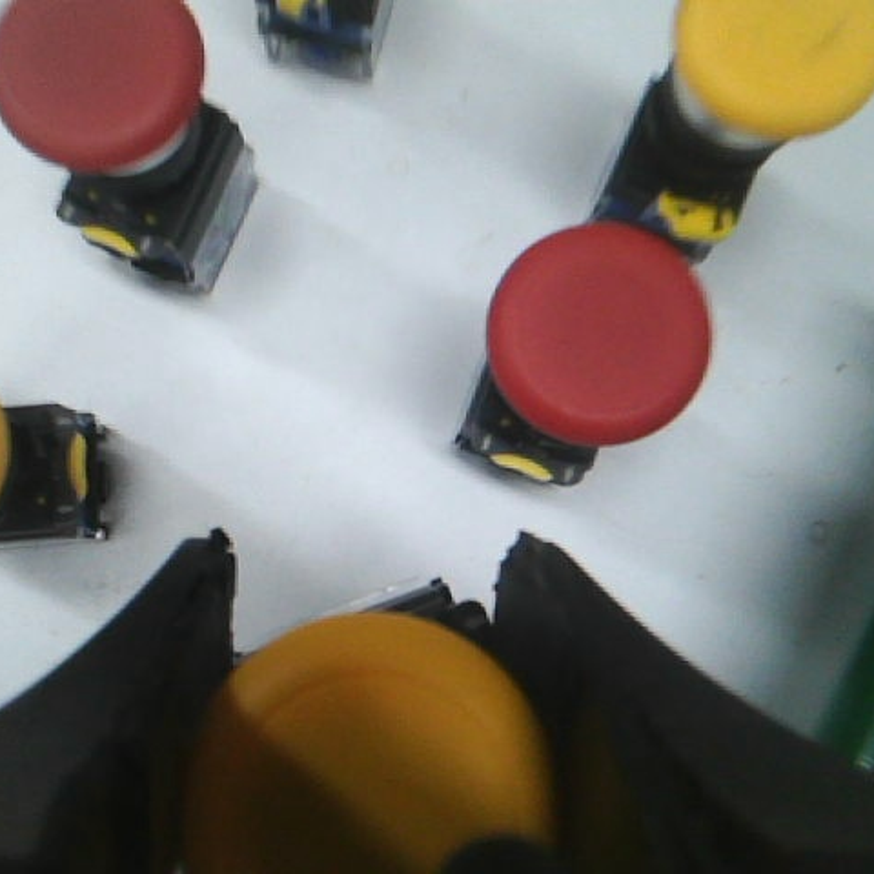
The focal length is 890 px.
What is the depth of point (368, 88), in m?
0.239
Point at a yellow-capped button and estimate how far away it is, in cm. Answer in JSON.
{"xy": [370, 745], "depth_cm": 9.6}
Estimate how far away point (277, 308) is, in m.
0.229
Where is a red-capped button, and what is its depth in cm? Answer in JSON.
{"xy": [599, 328], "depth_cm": 15.2}
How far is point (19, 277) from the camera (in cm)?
23.1
